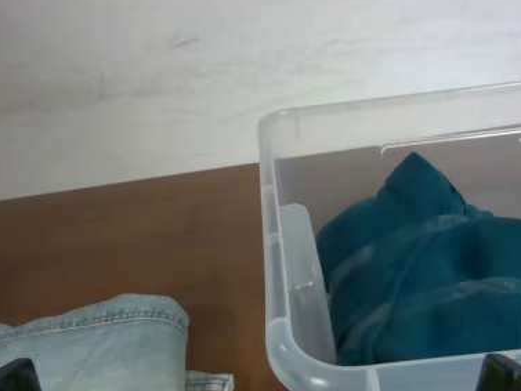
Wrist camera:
Question: Looking at this photo, which direction (right or left) should the gripper shift to avoid the cloth at pixel (429, 261)?
Answer: left

Question: Would moving the gripper ahead by 3 in carry its fingertips past the cloth at pixel (429, 261)? Write 1 for yes and 0 for no.
Answer: 0

